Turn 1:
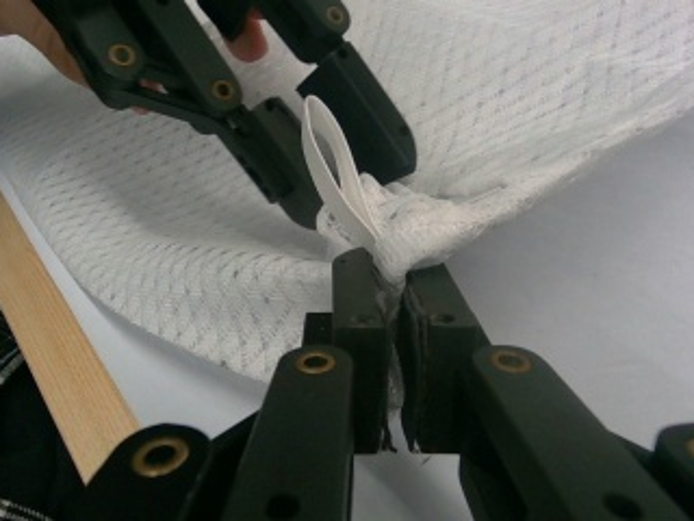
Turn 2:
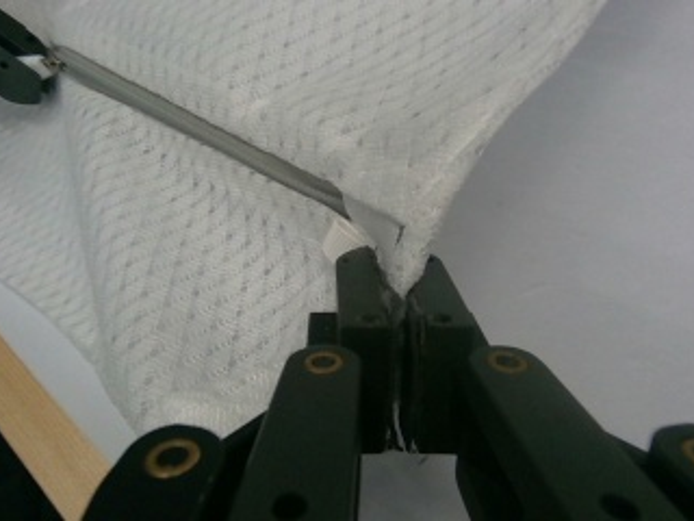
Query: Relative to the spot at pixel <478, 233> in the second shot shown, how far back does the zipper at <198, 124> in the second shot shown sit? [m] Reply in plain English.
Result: Around 0.020 m, I think.
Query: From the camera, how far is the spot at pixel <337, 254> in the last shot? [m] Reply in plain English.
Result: That's 0.121 m.
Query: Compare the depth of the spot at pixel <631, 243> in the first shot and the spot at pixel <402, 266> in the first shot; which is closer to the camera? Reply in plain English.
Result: The spot at pixel <402, 266> in the first shot, it seems.
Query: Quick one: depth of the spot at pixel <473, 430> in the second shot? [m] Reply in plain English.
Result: I'd estimate 0.067 m.
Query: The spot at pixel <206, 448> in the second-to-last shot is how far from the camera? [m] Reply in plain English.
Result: That's 0.055 m.
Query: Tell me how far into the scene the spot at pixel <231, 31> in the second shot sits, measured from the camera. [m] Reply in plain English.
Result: 0.156 m or so.
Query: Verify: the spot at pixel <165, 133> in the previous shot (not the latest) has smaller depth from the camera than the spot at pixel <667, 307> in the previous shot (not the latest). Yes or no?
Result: no
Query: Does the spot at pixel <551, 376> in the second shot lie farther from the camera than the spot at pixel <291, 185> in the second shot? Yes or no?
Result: no
